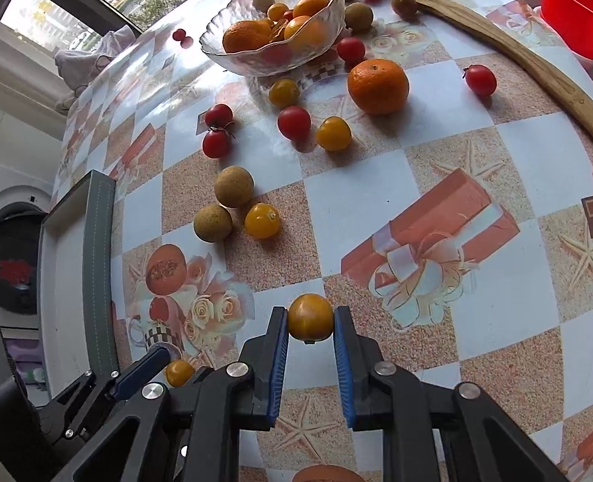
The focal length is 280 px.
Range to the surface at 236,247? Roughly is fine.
~19 centimeters.

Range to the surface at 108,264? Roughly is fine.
~25 centimeters.

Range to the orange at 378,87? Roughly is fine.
~14 centimeters.

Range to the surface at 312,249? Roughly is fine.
~17 centimeters.

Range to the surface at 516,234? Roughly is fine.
~12 centimeters.

